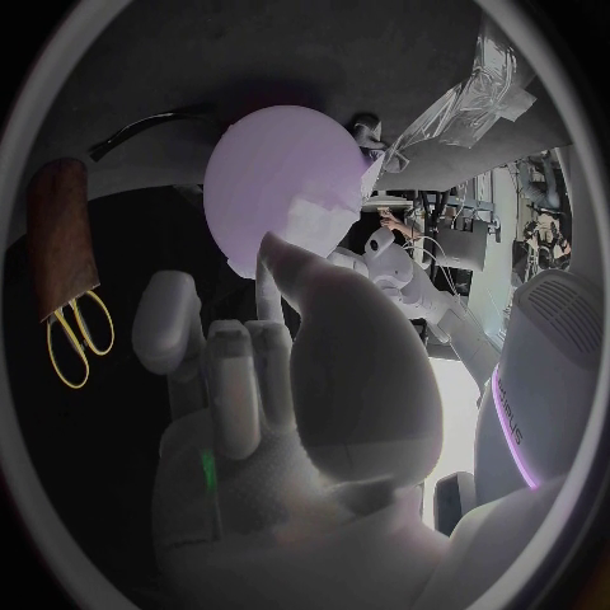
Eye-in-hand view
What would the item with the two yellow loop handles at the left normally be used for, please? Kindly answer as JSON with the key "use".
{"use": "cutting things such as paper or tape, as it looks like a pair of scissors"}

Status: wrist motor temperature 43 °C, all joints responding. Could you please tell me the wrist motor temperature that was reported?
The reported wrist motor temperature is 43 °C.

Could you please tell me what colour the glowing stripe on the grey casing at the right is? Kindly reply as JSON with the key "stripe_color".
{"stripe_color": "purple"}

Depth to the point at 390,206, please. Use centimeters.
131.4cm.

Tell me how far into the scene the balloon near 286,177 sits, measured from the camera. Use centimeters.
12.7cm.

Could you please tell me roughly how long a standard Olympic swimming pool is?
50 metres

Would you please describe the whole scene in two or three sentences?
A grey robotic hand reaches up towards a round, pale purple object against a dark surface. On the left is a brown sleeve with yellow loops sticking out, and on the right are a grey casing with a glowing stripe and some crinkled, shiny clear material. Behind them is a cluttered, brighter area with cables and equipment.

